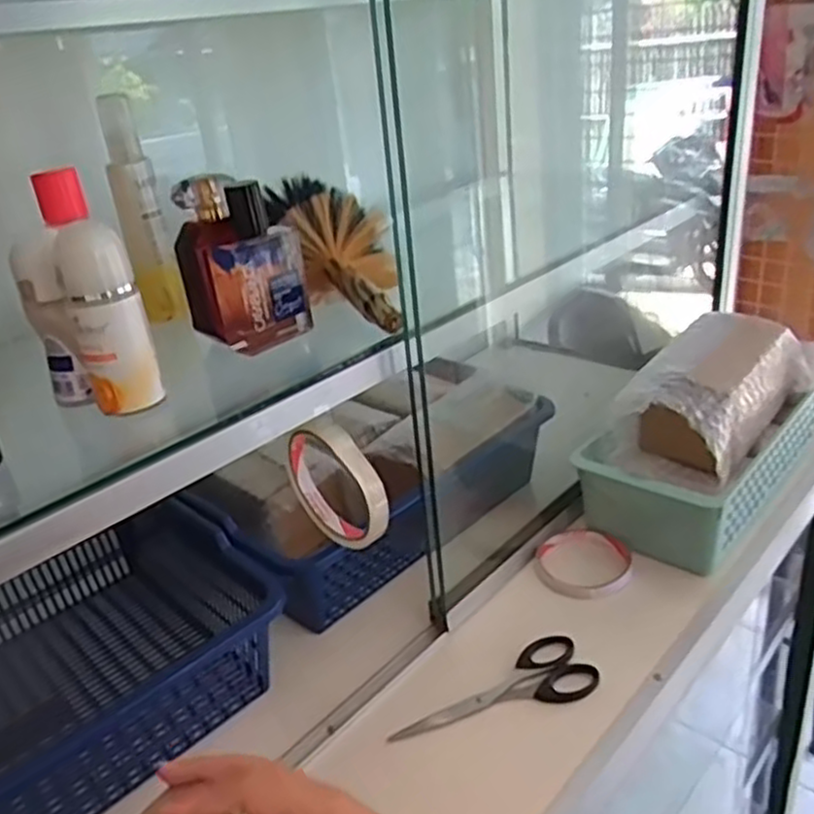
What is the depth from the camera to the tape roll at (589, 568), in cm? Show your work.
Edges: (534, 563), (632, 563)
True size across the view ≈ 8.6 cm
Size in the image = 632 - 534 = 98 px
Focal length ≈ 740 px
Distance from the camera = focal length × true size / size in the image = 740 × 8.6 / 98 = 64.9 cm
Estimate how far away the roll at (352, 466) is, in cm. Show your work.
Edges: (295, 430), (375, 542)
True size across the view ≈ 9.1 cm
Size in the image = √((375 - 295)² + (542 - 430)²) = 138 px
Distance from the camera = focal length × true size / size in the image = 740 × 9.1 / 138 = 48.8 cm
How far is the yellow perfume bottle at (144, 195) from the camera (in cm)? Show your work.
Edges: (110, 93), (168, 321)
True size across the view ≈ 17.5 cm
Size in the image = √((168 - 110)² + (321 - 93)²) = 235 px
Distance from the camera = focal length × true size / size in the image = 740 × 17.5 / 235 = 55.1 cm
